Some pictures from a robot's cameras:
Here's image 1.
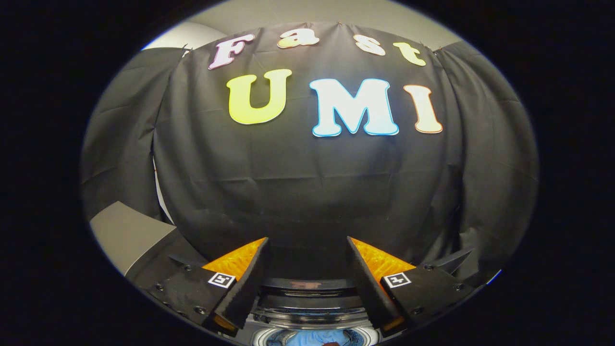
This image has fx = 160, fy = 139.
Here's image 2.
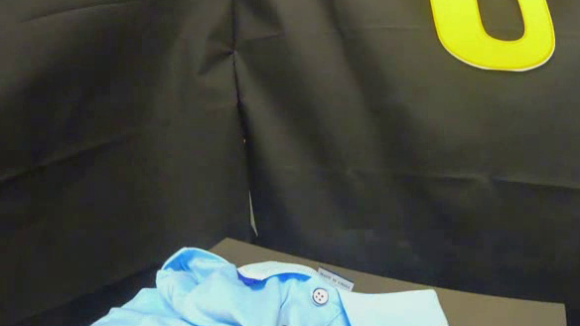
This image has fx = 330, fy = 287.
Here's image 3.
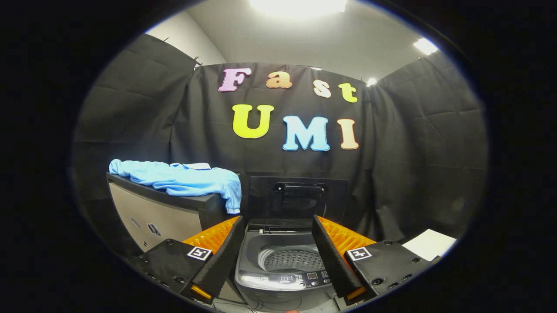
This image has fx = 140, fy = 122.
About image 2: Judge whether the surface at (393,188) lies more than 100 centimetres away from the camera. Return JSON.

{"result": false}

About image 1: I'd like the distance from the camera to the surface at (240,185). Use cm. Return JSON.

{"result_cm": 67.2}

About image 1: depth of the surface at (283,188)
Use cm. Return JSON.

{"result_cm": 66.7}

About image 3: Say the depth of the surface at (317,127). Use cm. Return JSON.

{"result_cm": 105.9}

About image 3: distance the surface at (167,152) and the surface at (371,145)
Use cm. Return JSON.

{"result_cm": 164.0}

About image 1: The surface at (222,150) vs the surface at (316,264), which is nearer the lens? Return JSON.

{"result": "surface at (222,150)"}

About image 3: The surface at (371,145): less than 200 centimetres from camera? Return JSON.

{"result": true}

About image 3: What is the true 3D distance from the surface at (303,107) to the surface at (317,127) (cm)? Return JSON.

{"result_cm": 22.1}

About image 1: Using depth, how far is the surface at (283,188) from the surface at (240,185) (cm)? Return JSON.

{"result_cm": 20.4}

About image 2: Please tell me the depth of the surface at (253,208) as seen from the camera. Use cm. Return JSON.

{"result_cm": 91.6}

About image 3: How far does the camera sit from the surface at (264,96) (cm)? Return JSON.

{"result_cm": 105.6}

